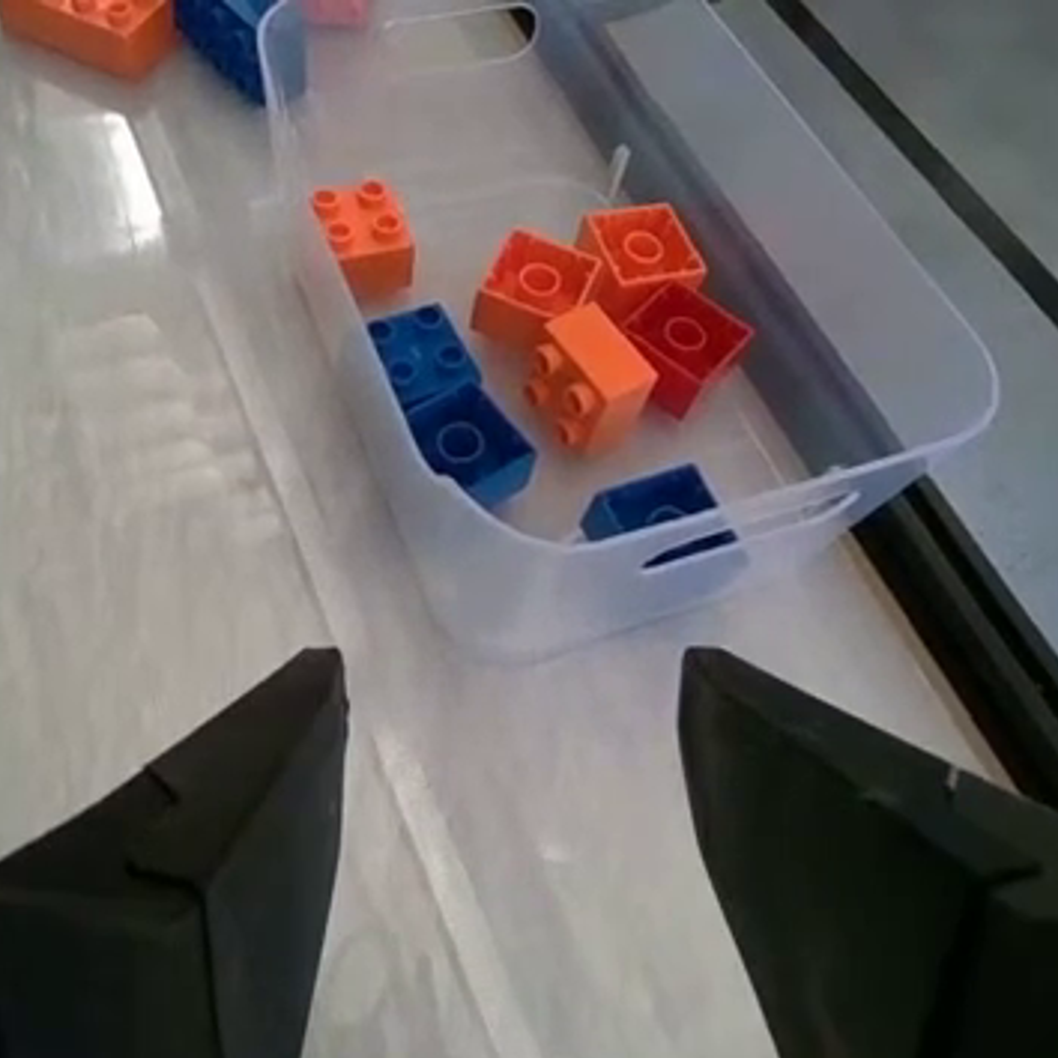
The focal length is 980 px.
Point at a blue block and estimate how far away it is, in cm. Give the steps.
Location: (473, 443)
Edge pixels: (431, 399), (514, 494)
Apparent size = sqrt((514 - 431)^2 + (494 - 399)^2) = 126 px
True size: about 3.6 cm
Distance = focal length * true size / apparent size = 980 * 3.6 / 126 = 28.0 cm
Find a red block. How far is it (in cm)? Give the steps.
Location: (691, 339)
Edge pixels: (641, 309), (715, 378)
Apparent size = sqrt((715 - 641)^2 + (378 - 309)^2) = 101 px
True size: about 3.3 cm
Distance = focal length * true size / apparent size = 980 * 3.3 / 101 = 32.0 cm
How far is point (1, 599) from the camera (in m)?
0.269
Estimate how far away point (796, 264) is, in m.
0.300
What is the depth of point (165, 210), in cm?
34.9
